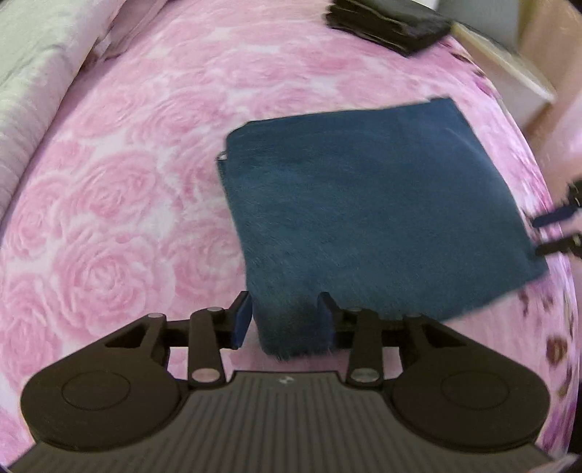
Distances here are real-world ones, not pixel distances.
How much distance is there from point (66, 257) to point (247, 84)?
0.313 m

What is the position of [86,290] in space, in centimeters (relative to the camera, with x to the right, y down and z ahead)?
(-19.9, 4.8, 20.6)

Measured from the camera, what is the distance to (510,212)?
0.205 m

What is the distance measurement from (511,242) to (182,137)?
36.5 centimetres

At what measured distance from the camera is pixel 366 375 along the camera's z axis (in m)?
0.064

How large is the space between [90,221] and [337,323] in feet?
0.909

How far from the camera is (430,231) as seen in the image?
200 mm

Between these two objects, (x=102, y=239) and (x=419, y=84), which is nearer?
(x=102, y=239)

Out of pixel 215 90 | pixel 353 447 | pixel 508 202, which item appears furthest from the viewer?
pixel 215 90

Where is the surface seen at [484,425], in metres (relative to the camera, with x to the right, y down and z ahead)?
(0.043, 0.041, 0.038)

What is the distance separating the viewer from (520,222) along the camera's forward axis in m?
0.201

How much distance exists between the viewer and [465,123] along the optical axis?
264mm

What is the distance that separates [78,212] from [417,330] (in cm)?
33.4

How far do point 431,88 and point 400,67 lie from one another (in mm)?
63

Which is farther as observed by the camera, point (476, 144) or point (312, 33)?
point (312, 33)

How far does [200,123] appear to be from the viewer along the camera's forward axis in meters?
0.289

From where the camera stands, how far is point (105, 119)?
304 mm

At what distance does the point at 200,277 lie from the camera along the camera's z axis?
0.215 m

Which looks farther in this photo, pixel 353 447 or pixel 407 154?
pixel 407 154

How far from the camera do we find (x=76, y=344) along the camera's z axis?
0.185 meters

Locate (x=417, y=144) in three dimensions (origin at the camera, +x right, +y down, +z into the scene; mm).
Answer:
(126, -97, 237)

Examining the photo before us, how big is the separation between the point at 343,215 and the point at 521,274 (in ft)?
0.594

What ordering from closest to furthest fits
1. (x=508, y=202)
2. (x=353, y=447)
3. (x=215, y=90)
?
(x=353, y=447)
(x=508, y=202)
(x=215, y=90)
